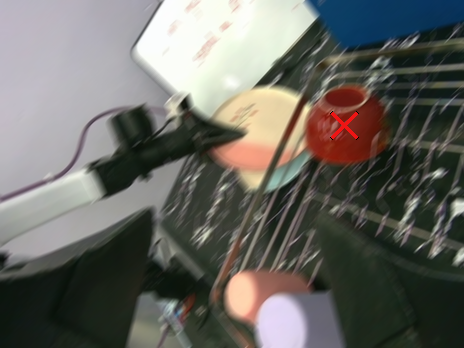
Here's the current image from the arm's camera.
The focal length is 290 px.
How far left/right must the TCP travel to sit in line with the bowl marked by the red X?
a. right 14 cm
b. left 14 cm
a
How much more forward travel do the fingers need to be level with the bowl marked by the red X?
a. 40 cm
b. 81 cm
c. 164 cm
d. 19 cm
d
